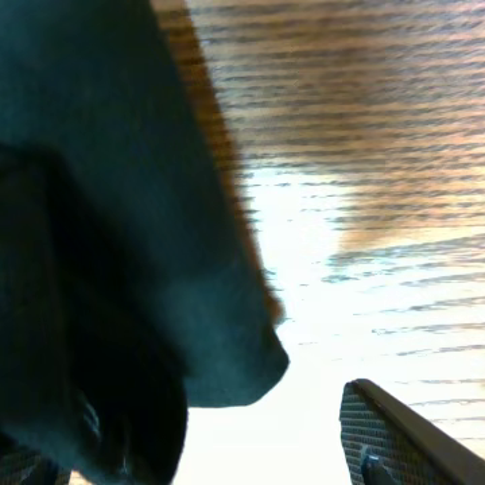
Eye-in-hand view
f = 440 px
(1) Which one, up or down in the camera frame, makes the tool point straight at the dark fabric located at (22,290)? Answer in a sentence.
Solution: Move the hand up.
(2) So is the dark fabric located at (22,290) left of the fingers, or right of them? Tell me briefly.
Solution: left
